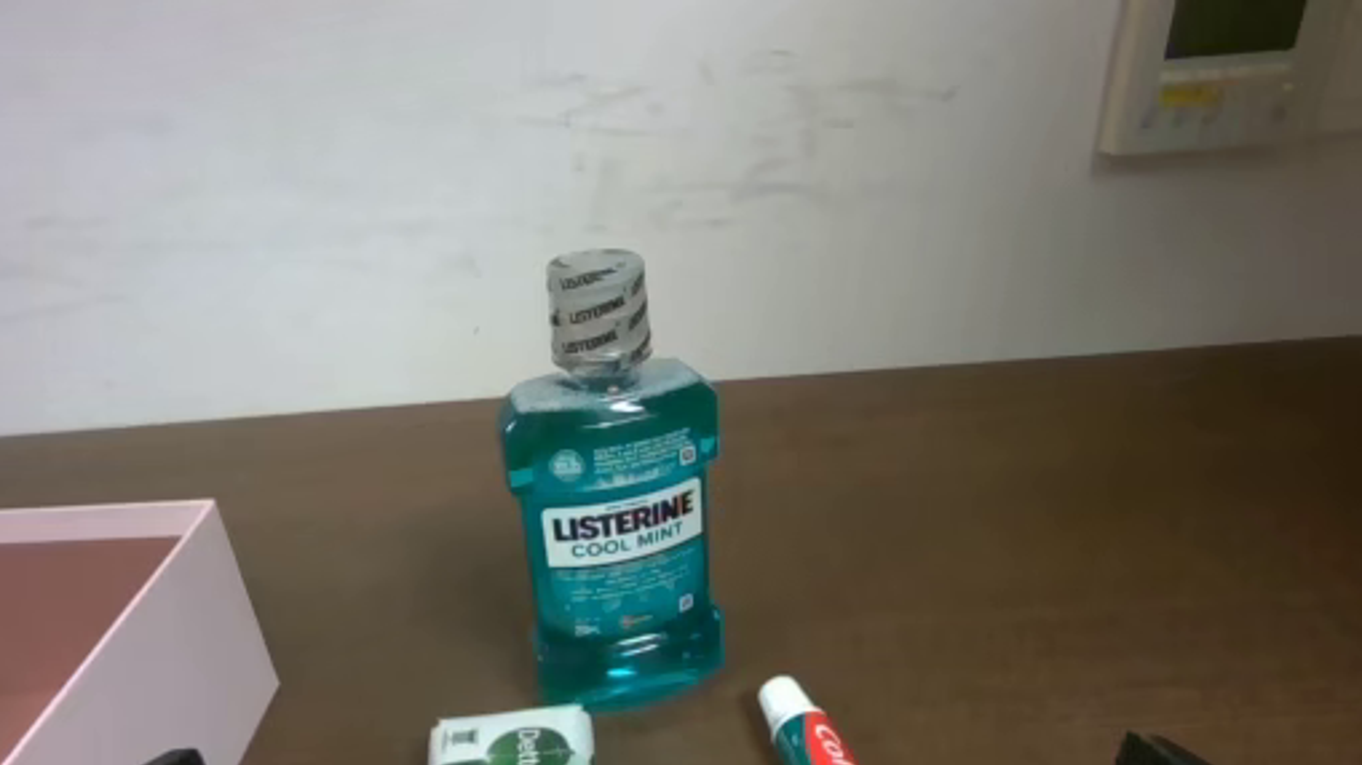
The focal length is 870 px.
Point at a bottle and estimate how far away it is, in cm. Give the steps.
Location: (606, 426)
Opposite edges: (509, 485), (704, 472)
Apparent span = √((704 − 509)² + (485 − 472)²) = 195 px
Real span ≈ 6.8 cm
Depth = focal length × real span ÷ apparent span = 870 × 6.8 ÷ 195 = 30.3 cm
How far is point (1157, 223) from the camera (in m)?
0.593
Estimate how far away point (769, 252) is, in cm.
59.5
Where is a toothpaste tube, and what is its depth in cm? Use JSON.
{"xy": [804, 736], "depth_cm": 30.2}
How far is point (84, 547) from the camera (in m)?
0.333
